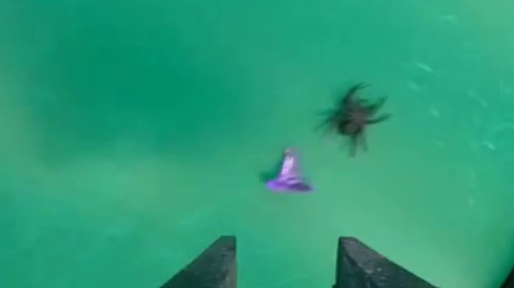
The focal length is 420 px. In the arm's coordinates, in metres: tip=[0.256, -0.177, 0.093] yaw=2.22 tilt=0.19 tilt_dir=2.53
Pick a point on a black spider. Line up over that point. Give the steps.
Black spider: pixel (352, 114)
Going straight down, the gripper lands at: (243, 168)
Offset right in the image ≈ 0.055 m
Offset up in the image ≈ 0.025 m
Image right, in the arm's axes = (cos(yaw), sin(yaw)) = (cos(2.22), sin(2.22)) = (-0.605, 0.797)
Image up, in the arm's axes = (-sin(yaw), cos(yaw)) = (-0.797, -0.605)
Move = offset right · image right + offset up · image up = 0.055 · (-0.605, 0.797) + 0.025 · (-0.797, -0.605) = (-0.053, 0.029) m
Goal = tip + move = (0.256, -0.177) + (-0.053, 0.029) = (0.203, -0.148) m
Length of the move = √((-0.053)² + 0.029²) = 0.060 m
Already lined up (within 0.02 m)? 0.060 ≥ 0.02, so no
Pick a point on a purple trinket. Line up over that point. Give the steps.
Purple trinket: pixel (286, 171)
Going straight down, the gripper lands at: (243, 168)
Offset right in the image ≈ 0.022 m
Offset up in the image ≈ -0.003 m
Image right, in the arm's axes = (cos(yaw), sin(yaw)) = (cos(2.22), sin(2.22)) = (-0.605, 0.797)
Image up, in the arm's axes = (-sin(yaw), cos(yaw)) = (-0.797, -0.605)
Move = offset right · image right + offset up · image up = 0.022 · (-0.605, 0.797) + (-0.003) · (-0.797, -0.605) = (-0.011, 0.019) m
Goal = tip + move = (0.256, -0.177) + (-0.011, 0.019) = (0.245, -0.158) m
Length of the move = √((-0.011)² + 0.019²) = 0.022 m
Already lined up (within 0.02 m)? 0.022 ≥ 0.02, so no
